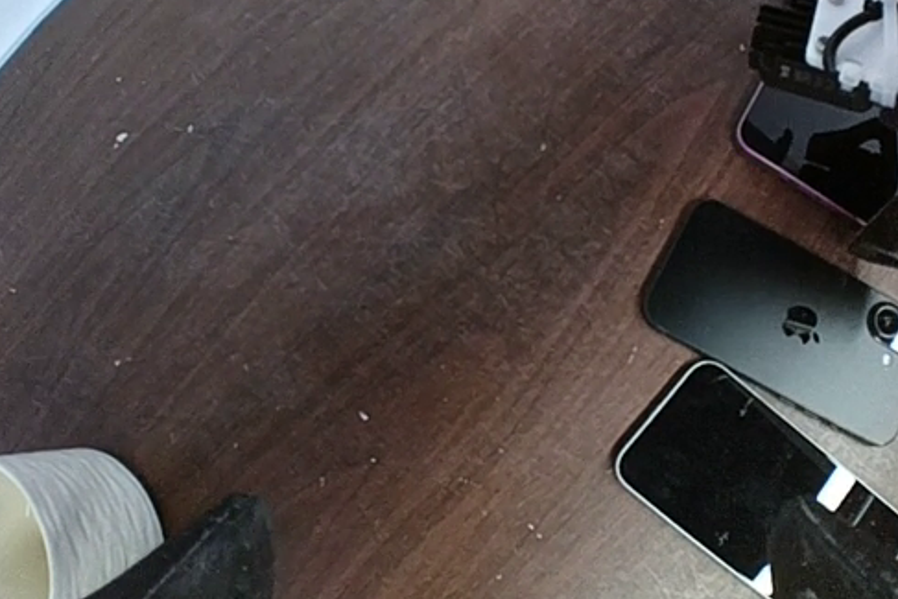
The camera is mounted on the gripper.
The forward distance from the fingertips along the approach axis to the purple phone at 841,155 is 22.7 cm.
Relative to the end effector, the purple phone at 841,155 falls on the right.
